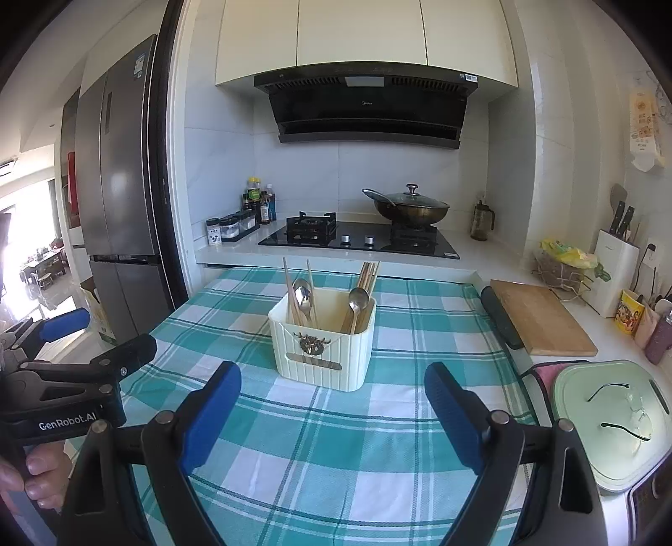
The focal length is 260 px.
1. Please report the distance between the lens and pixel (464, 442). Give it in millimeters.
approx. 74 millimeters
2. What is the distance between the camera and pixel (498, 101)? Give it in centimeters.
approx. 76.3 centimeters
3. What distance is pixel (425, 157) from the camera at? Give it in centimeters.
approx. 110.7 centimeters
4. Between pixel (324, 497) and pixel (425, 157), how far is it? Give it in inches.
approx. 53.1 inches
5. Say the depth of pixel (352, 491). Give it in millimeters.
approx. 255 millimeters
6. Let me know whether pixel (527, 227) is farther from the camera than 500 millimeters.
yes
